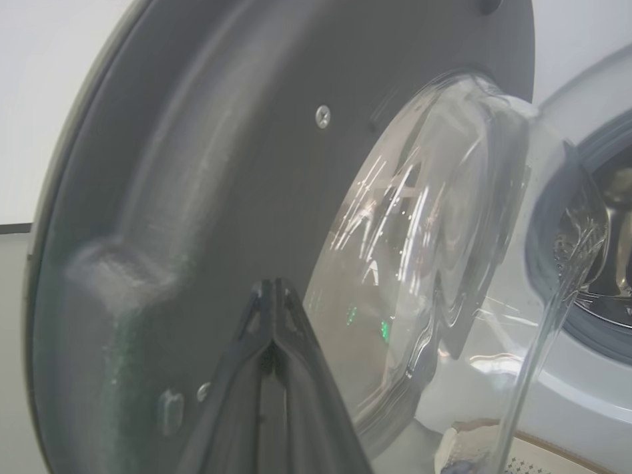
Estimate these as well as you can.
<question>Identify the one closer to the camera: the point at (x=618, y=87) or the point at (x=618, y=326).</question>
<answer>The point at (x=618, y=87).</answer>
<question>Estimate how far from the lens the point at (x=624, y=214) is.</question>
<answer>Roughly 40.4 cm.</answer>
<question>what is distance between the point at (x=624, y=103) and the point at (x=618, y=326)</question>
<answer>Roughly 27.0 cm.</answer>
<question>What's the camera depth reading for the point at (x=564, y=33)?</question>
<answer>Roughly 33.6 cm.</answer>
